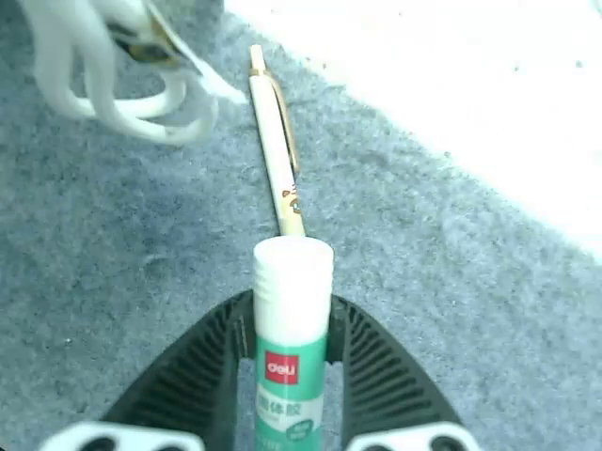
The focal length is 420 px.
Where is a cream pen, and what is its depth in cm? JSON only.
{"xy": [277, 151], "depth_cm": 18.9}
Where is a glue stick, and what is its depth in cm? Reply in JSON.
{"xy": [293, 266], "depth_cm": 11.1}
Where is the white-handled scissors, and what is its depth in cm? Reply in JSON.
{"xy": [133, 79], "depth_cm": 19.9}
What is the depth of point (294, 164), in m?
0.194
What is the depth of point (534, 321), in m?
0.196
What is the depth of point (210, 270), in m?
0.199
